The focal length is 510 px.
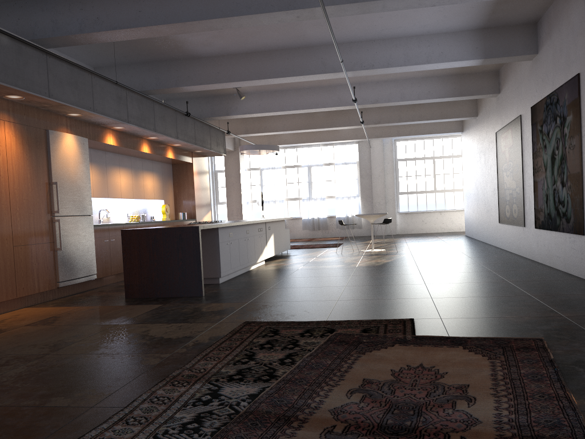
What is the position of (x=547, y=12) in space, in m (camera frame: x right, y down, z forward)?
(3.57, -3.34, 7.76)

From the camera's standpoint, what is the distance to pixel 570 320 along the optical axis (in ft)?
14.7

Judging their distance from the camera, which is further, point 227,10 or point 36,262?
point 36,262

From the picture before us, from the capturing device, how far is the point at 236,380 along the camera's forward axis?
323cm

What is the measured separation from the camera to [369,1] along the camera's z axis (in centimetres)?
585

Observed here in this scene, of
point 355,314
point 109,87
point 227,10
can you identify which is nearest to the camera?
point 355,314

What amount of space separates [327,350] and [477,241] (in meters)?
11.4

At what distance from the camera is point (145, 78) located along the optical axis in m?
9.33

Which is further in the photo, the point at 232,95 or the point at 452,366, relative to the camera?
the point at 232,95

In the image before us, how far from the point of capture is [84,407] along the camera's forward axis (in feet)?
9.73

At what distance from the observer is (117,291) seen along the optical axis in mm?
7778

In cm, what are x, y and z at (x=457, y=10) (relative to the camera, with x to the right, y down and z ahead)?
(214, -329, 757)

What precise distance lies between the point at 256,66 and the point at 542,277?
5.86 meters

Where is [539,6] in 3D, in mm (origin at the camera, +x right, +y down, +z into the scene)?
(3367, -3354, 7578)

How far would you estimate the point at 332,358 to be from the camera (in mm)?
3586

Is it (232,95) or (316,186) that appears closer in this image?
(232,95)

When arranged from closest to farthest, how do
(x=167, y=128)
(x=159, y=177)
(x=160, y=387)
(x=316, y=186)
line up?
(x=160, y=387)
(x=167, y=128)
(x=159, y=177)
(x=316, y=186)

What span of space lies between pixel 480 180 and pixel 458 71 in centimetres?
393

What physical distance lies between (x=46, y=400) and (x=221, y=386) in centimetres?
107

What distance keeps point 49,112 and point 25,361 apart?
4544mm

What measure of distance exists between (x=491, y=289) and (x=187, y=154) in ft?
27.6

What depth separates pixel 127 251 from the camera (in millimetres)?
7041

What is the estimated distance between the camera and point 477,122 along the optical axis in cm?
1414
